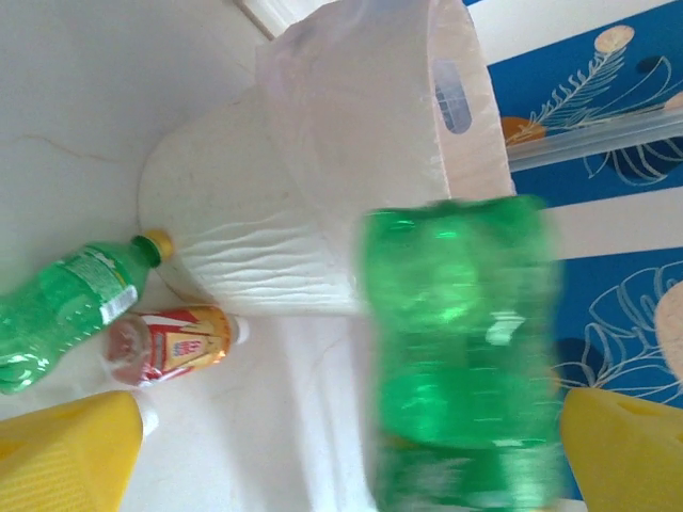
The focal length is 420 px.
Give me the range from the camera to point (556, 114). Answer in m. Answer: 0.783 meters
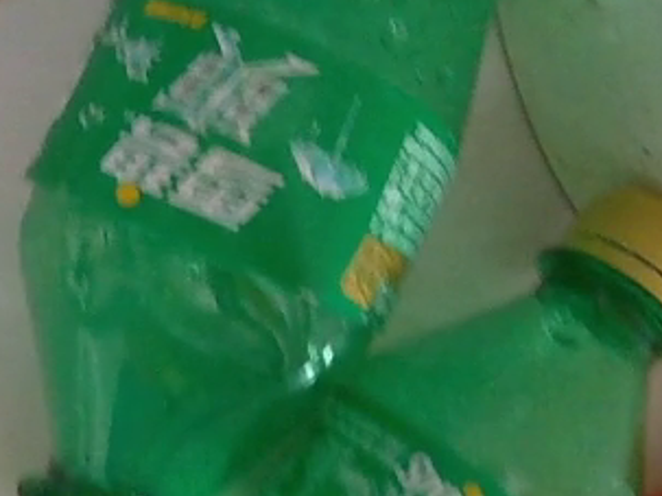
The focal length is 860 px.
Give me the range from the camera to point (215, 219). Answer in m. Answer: 0.113 meters
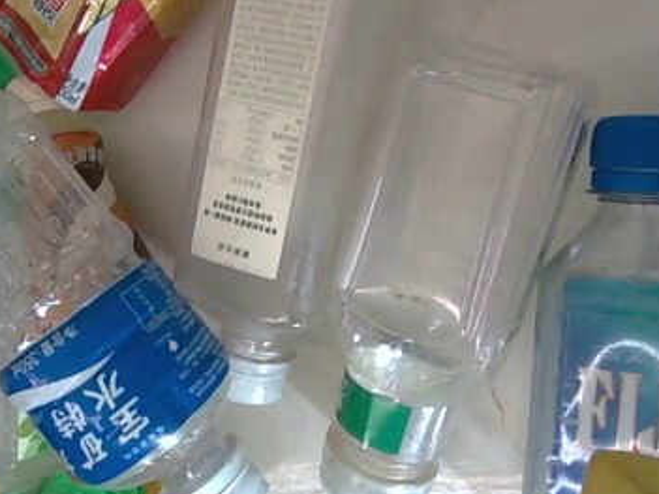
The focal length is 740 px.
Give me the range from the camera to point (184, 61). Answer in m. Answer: 0.306 meters
